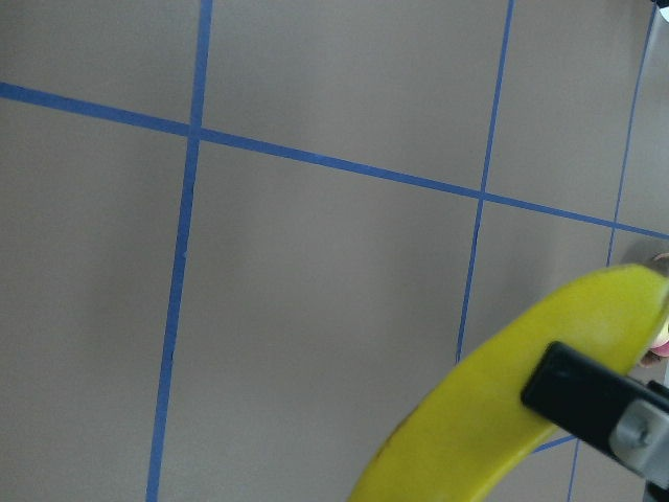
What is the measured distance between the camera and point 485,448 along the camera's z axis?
13.6cm

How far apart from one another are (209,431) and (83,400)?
4.64 inches

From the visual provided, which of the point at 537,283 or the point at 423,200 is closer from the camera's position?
the point at 423,200

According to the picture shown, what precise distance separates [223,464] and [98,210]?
0.861ft

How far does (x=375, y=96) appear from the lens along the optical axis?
1.683ft

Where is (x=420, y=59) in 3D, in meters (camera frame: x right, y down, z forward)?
(0.097, -0.217, 0.544)

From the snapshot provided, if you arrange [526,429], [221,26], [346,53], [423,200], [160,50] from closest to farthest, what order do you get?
[526,429] < [160,50] < [221,26] < [346,53] < [423,200]

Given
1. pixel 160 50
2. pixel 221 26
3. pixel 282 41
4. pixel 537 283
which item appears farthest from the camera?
pixel 537 283

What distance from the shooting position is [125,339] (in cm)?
39.2

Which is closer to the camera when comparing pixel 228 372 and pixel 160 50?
pixel 160 50

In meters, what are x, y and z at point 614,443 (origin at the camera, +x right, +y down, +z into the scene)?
(0.071, 0.049, 0.123)

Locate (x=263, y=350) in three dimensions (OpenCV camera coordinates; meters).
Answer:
(-0.069, 0.095, 0.472)

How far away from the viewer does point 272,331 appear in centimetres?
47.5

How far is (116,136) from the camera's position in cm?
36.8

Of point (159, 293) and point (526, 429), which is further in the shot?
point (159, 293)

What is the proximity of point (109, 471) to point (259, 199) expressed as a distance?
26.2cm

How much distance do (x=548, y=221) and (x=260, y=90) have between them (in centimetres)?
51.4

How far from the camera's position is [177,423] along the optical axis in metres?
0.428

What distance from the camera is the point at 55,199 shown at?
35.0 cm

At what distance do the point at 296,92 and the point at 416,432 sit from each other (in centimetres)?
37.8

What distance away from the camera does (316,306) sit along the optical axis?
1.650 ft

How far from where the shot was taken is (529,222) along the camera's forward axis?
0.717 m

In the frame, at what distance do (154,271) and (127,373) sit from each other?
0.284 ft
